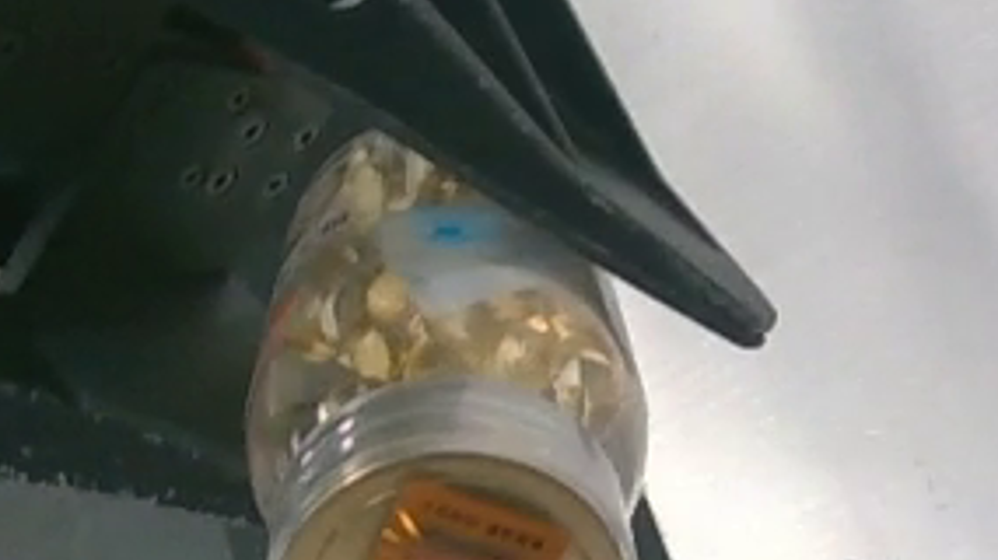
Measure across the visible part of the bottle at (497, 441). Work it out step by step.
Physical span ≈ 4.9 cm
Opposite edges: (246, 430), (645, 449)
Span in pixels = sqrt((645 - 246)^2 + (449 - 430)^2) = 399 px
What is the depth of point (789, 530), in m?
0.386
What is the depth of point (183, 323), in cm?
21.5
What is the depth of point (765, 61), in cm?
39.1
